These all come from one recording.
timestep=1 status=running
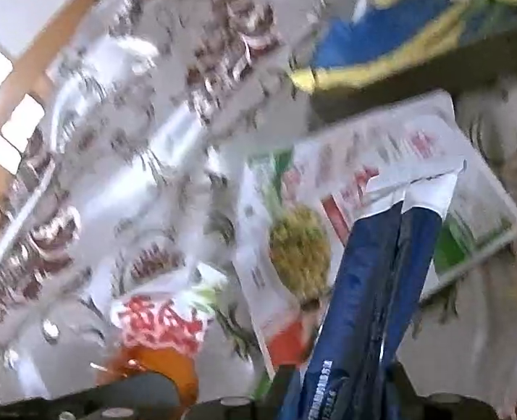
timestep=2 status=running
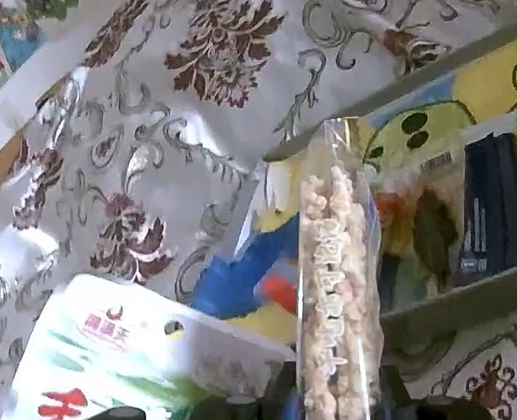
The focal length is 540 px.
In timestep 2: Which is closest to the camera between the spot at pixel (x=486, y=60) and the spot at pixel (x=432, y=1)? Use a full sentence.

Of the spot at pixel (x=486, y=60) and the spot at pixel (x=432, y=1), nearest the camera position is the spot at pixel (x=486, y=60).

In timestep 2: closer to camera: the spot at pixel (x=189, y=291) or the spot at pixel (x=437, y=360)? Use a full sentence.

Looking at the spot at pixel (x=189, y=291) and the spot at pixel (x=437, y=360), the camera sits closer to the spot at pixel (x=437, y=360).

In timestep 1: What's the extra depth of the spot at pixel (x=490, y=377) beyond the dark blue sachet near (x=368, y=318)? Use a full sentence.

The extra depth of the spot at pixel (x=490, y=377) over the dark blue sachet near (x=368, y=318) is 8.9 centimetres.

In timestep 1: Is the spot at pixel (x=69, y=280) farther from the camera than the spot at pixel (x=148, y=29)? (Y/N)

N

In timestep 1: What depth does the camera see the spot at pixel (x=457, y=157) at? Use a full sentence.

The spot at pixel (x=457, y=157) is at a depth of 26.9 centimetres.

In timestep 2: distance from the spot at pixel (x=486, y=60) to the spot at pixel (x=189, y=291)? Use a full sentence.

From the spot at pixel (x=486, y=60) to the spot at pixel (x=189, y=291) it is 33.7 centimetres.

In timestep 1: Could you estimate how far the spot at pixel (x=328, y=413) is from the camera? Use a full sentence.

The distance from the camera to the spot at pixel (x=328, y=413) is 10.4 centimetres.

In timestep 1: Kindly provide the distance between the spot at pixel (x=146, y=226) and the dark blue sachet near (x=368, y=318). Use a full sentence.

The spot at pixel (x=146, y=226) and the dark blue sachet near (x=368, y=318) sit about 37.9 centimetres from each other.

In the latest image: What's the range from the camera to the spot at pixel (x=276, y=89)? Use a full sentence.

The depth at the spot at pixel (x=276, y=89) is 57.6 centimetres.

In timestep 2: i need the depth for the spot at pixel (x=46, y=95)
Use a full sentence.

The image puts the spot at pixel (x=46, y=95) at a depth of 124.3 centimetres.

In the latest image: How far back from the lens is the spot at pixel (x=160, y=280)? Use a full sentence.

The spot at pixel (x=160, y=280) lies at roughly 54.0 centimetres from the camera.

